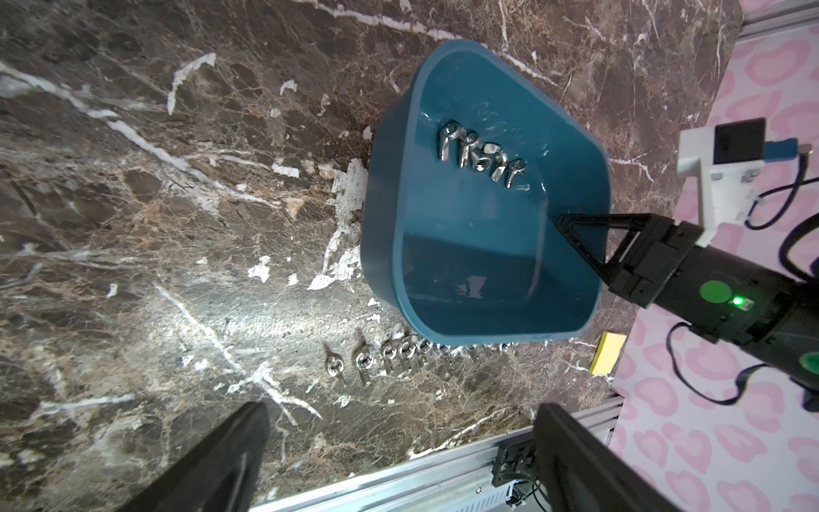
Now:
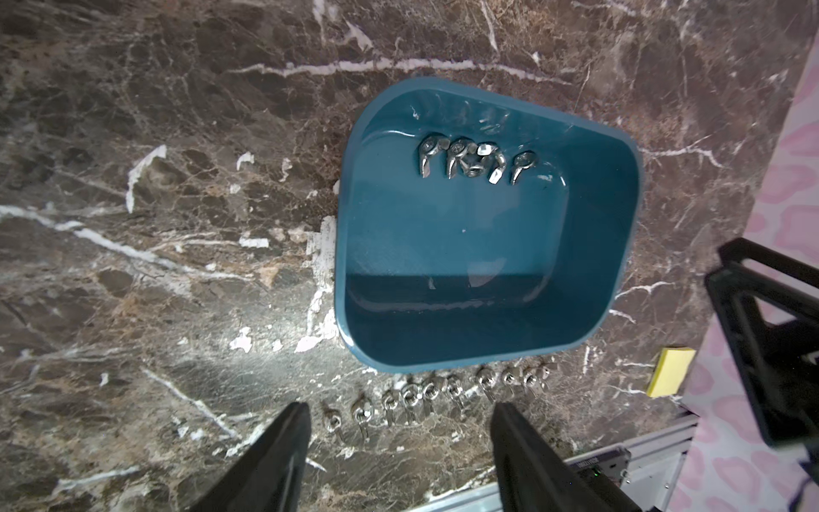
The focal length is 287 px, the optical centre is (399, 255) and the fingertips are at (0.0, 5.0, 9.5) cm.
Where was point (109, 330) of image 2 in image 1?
[127, 236]
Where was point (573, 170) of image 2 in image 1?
[551, 176]
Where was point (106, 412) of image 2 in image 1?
[108, 328]
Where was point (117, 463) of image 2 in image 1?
[111, 389]
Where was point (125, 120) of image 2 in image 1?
[179, 18]
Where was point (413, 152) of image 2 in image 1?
[434, 134]
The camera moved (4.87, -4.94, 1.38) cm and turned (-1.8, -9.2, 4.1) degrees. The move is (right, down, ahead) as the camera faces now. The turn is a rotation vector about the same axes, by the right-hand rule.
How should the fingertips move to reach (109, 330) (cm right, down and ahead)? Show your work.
Match in image 1: (127, 236)
Lens distortion: small
Without the rotation = (127, 236) rotated by (1.8, 9.2, -4.1) degrees = (202, 245)
Shift in x = 202 - 109 = 93 px
Pixels from centre = 202 - 399 = -197 px
Depth = (focal length * move right - pixels from centre * move ahead) / shift = (287 * 4.87 - (-197) * 1.38) / 93 = (1397.69 - (-271.86)) / 93 = 1669.55 / 93 = 18.0 cm
Right of the camera ~ -18.3 cm
Down from the camera ~ 4.4 cm
Offset = (right, down, depth) - fingertips = (-18.3, 4.4, 18.0) - (0.0, 5.0, 9.5) = (-18.3, -0.6, 8.5) cm
Between the fingers? no
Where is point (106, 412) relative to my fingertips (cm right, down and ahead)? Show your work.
Match in image 1: (108, 328)
Lens distortion: small
Without the rotation = (108, 328) rotated by (1.8, 9.2, -4.1) degrees = (195, 326)
Shift in x = 195 - 106 = 89 px
Pixels from centre = 195 - 399 = -204 px
Depth = (focal length * move right - pixels from centre * move ahead) / shift = (287 * 4.87 - (-204) * 1.38) / 89 = (1397.69 - (-281.52)) / 89 = 1679.21 / 89 = 18.9 cm
Right of the camera ~ -19.4 cm
Down from the camera ~ 9.8 cm
Offset = (right, down, depth) - fingertips = (-19.4, 9.8, 18.9) - (0.0, 5.0, 9.5) = (-19.4, 4.8, 9.4) cm
Between the fingers? no
